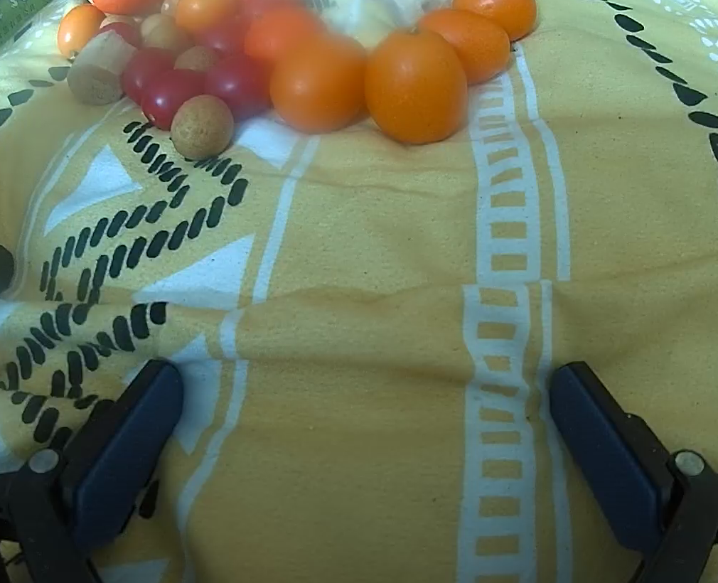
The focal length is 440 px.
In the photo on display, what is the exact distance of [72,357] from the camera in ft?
0.32

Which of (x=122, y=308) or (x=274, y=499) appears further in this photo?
(x=122, y=308)

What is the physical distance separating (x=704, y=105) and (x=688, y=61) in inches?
2.18

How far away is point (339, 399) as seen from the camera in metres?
0.09

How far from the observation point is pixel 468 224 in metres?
0.11

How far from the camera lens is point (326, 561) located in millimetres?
74

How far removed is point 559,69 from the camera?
0.15m

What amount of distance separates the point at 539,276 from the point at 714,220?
66 millimetres

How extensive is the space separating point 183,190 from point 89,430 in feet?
0.27

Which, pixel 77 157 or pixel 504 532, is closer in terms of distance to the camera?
pixel 504 532

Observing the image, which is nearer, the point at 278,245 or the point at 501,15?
the point at 278,245

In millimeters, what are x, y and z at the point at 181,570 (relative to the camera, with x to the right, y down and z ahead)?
(-36, 58, 71)

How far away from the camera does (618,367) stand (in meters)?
0.09

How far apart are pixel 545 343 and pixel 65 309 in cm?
12.5

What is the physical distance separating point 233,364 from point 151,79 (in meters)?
0.14

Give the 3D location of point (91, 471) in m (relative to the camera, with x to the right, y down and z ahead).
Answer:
(-0.048, 0.034, 0.064)

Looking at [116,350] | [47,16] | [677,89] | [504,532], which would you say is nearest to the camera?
[504,532]

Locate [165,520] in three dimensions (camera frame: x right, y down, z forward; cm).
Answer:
(-4.0, 4.9, 7.7)

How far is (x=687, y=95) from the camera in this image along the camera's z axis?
0.415 ft

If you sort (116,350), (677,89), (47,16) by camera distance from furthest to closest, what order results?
(47,16) → (677,89) → (116,350)

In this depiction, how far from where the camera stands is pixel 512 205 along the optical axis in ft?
0.38

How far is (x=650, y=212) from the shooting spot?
10.6 centimetres

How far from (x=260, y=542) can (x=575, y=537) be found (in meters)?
0.07
